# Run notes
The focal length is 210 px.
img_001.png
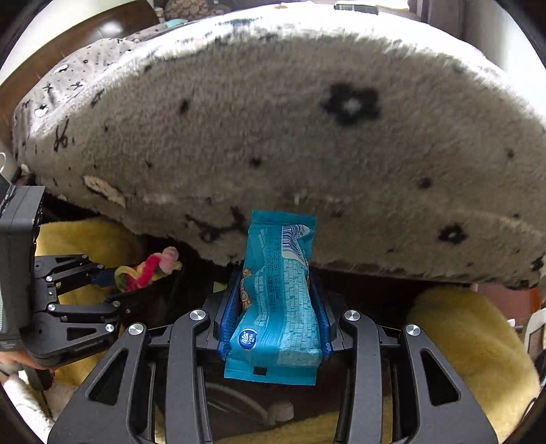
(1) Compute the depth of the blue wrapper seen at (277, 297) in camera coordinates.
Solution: 88 millimeters
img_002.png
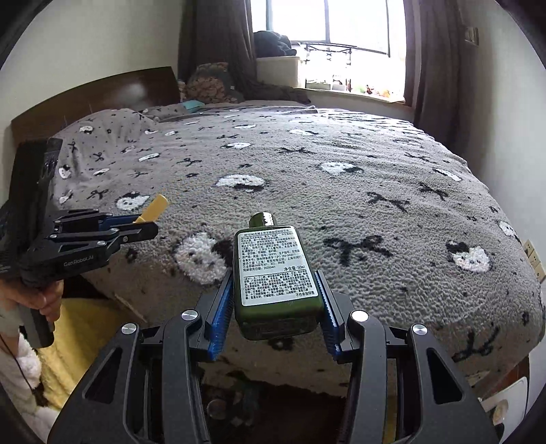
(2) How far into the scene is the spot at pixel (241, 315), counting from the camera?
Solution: 82 millimeters
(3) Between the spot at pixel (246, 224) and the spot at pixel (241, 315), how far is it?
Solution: 208 millimeters
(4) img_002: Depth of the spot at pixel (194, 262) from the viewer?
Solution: 239 millimeters
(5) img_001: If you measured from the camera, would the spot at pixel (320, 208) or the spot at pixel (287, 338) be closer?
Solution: The spot at pixel (287, 338)
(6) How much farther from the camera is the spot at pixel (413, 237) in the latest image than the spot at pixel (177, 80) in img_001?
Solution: 143 millimeters
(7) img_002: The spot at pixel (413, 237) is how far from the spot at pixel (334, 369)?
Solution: 200 millimeters
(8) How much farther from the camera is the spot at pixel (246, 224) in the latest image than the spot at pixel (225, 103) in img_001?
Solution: 182 millimeters
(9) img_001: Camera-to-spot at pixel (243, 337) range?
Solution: 74 millimeters
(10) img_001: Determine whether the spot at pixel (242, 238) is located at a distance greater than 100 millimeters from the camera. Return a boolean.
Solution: True
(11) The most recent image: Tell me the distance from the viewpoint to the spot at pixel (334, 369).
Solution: 185 millimeters
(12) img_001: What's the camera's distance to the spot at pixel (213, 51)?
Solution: 92 millimeters
